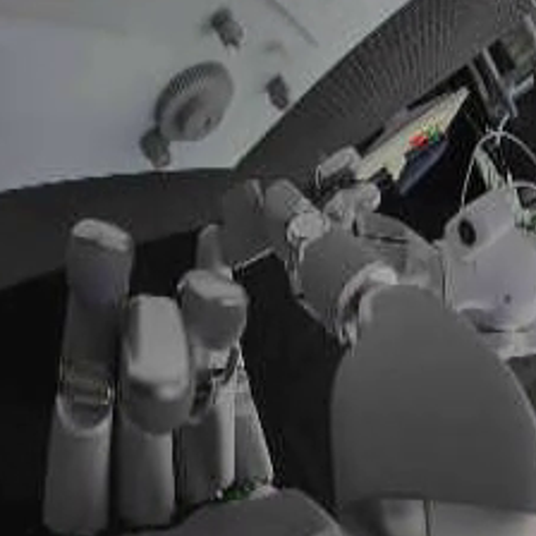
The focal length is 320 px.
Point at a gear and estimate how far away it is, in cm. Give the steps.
Pixel: (197, 101)
Opposite edges: (163, 134), (226, 71)
Apparent span = √((226 − 163)² + (134 − 71)²) = 89 px
True span ≈ 5.7 cm
Distance = focal length × true span / apparent span = 320 × 5.7 / 89 = 20.5 cm
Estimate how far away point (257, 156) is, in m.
0.410
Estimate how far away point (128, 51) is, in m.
0.141
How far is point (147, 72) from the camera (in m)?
0.166
